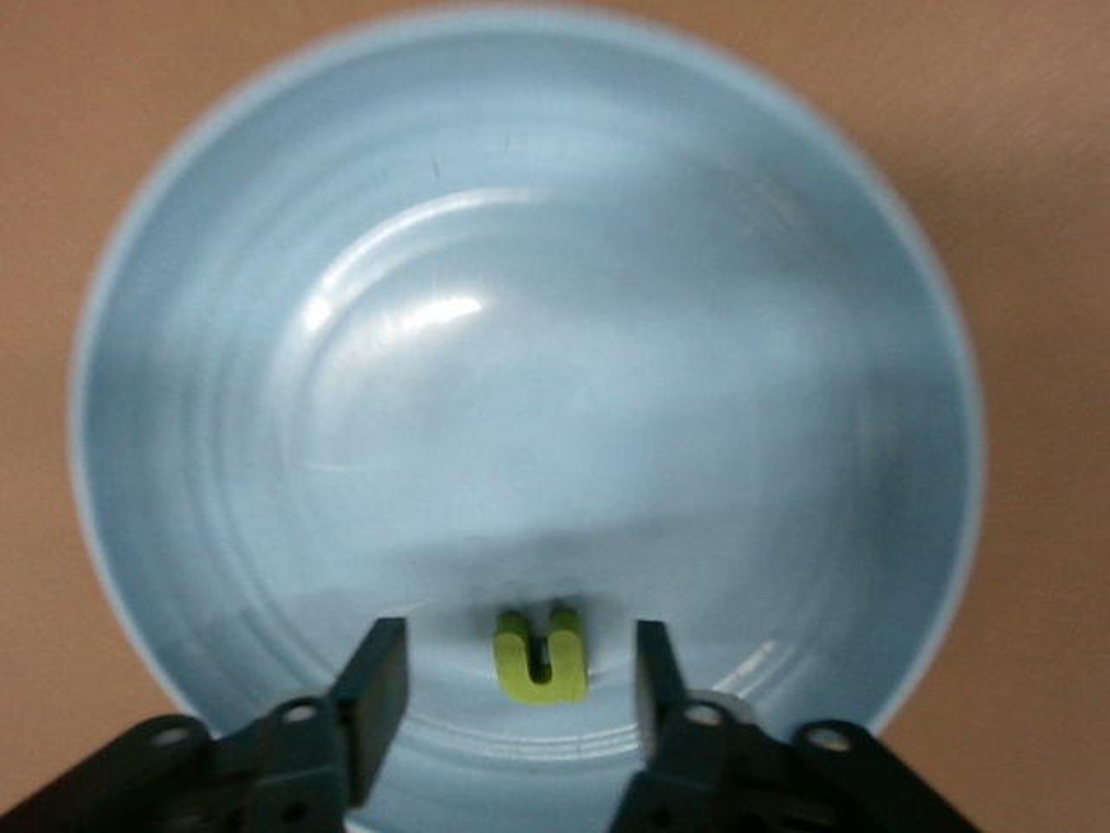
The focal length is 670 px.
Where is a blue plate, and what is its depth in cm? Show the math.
Pixel: (507, 311)
Edges: (99, 572), (934, 262)
Span in pixels = √((934 - 99)² + (572 - 262)²) = 891 px
Actual span ≈ 19.5 cm
Distance from the camera = focal length × actual span / span in pixels = 670 × 19.5 / 891 = 14.7 cm
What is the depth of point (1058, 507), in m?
0.165
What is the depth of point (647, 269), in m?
0.154
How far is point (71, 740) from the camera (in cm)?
20.7
